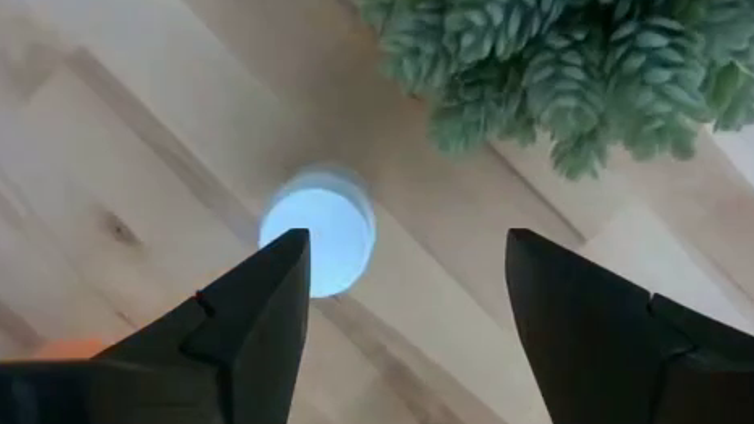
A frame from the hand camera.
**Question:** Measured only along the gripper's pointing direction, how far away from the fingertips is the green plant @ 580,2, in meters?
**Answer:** Something like 0.037 meters.

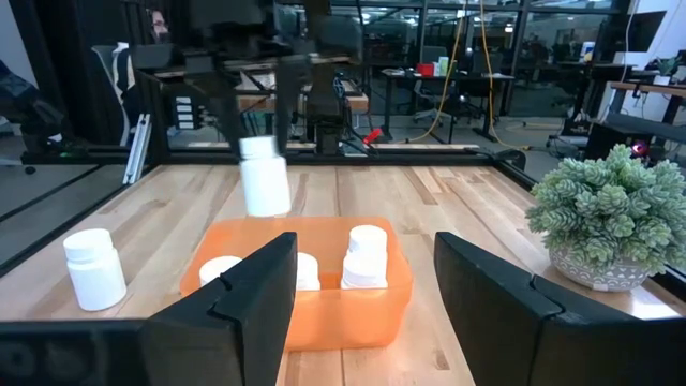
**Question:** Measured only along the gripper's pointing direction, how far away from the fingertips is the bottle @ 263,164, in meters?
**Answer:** Something like 0.190 meters.

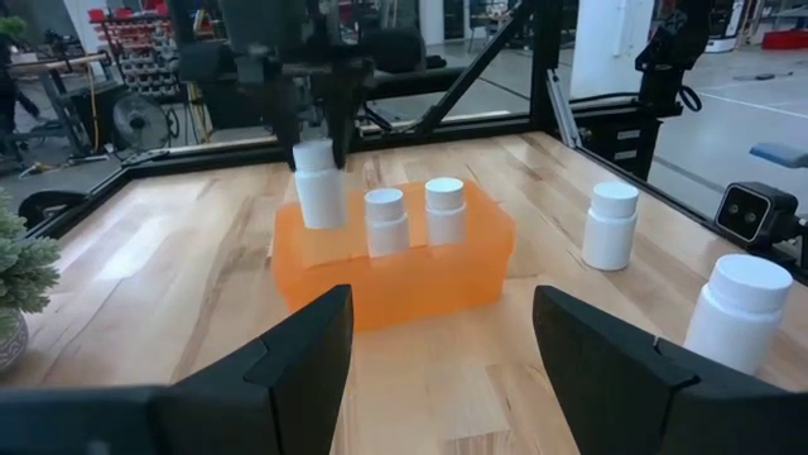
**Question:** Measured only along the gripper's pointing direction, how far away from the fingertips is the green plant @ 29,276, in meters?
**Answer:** Something like 0.179 meters.

